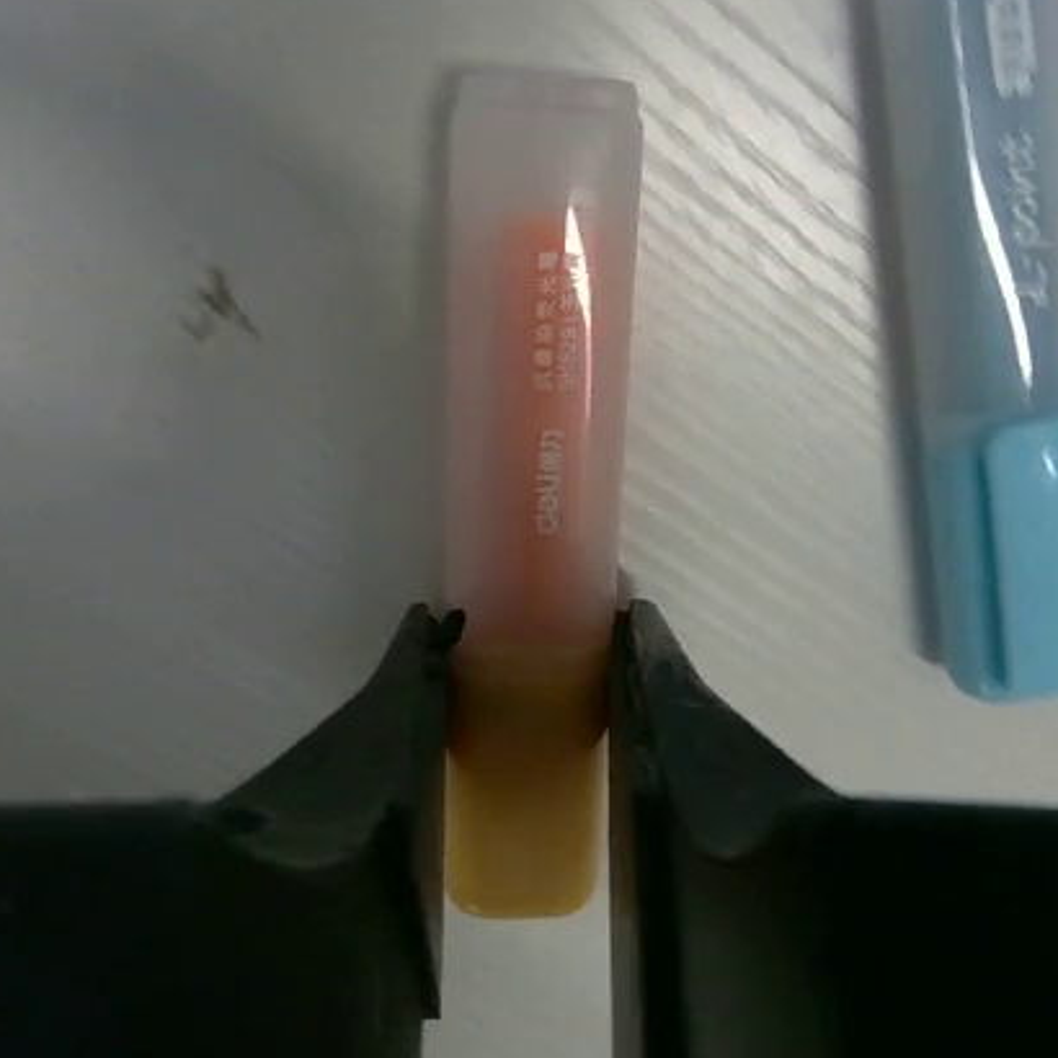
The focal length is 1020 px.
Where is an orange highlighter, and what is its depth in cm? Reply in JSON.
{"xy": [543, 143], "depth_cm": 12.0}
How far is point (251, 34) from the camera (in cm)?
12.3
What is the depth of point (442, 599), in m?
0.148
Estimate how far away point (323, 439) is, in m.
0.140
